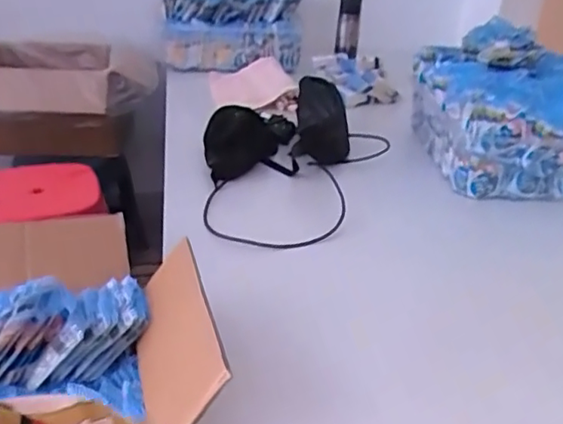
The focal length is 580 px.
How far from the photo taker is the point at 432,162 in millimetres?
1241

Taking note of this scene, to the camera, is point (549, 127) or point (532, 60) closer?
point (549, 127)

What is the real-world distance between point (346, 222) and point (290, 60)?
0.865 metres

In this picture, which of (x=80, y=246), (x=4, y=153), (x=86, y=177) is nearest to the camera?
(x=80, y=246)

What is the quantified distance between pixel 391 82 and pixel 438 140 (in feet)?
1.711

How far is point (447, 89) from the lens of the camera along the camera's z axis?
1.095 m

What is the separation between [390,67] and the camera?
167.8cm

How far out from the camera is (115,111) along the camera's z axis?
162.1 centimetres

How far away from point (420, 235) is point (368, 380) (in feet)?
1.079

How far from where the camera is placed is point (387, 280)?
962 millimetres

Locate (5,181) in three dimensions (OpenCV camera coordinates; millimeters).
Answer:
(-639, -69, 1367)

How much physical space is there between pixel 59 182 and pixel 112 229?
70.5 cm

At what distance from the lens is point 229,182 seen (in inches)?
42.65

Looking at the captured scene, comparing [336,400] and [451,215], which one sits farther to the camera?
[451,215]

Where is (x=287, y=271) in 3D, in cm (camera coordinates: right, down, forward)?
(0.9, 9.0, 86.9)

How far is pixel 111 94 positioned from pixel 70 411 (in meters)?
1.370

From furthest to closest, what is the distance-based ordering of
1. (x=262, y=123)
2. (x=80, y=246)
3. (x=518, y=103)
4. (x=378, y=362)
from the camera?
(x=262, y=123), (x=518, y=103), (x=378, y=362), (x=80, y=246)

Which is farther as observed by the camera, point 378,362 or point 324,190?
point 324,190

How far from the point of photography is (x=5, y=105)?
149.6 cm

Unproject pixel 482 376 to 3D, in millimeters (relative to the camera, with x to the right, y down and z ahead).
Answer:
(325, 266, 923)

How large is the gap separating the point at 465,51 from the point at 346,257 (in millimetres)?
554

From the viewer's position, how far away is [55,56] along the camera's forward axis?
1.616m

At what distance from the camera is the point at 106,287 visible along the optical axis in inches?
27.99
